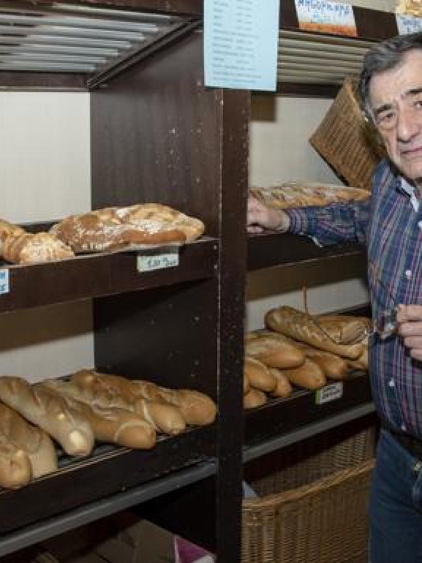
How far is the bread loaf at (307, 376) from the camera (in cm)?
206.8
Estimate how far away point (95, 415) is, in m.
1.606
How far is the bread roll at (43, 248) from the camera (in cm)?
141.2
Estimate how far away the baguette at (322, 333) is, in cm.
231.6
